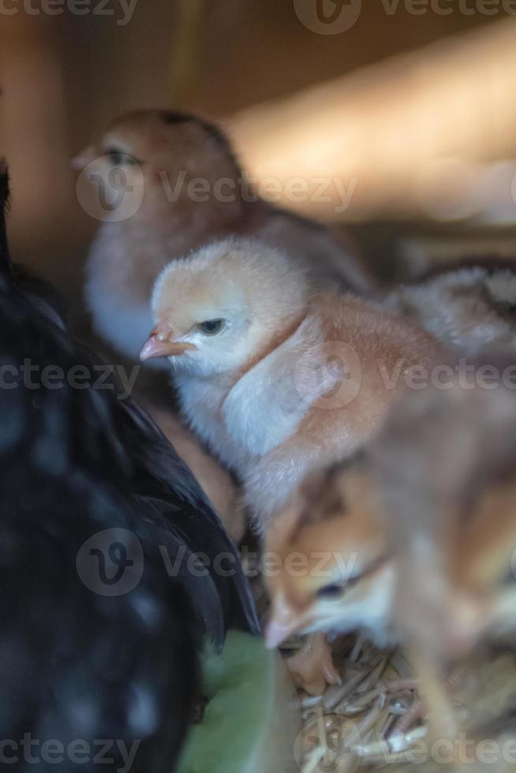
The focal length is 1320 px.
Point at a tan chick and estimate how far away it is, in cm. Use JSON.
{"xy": [276, 365], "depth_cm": 25.1}
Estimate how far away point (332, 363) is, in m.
0.245
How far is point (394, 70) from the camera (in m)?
0.297
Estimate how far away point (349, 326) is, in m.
0.252
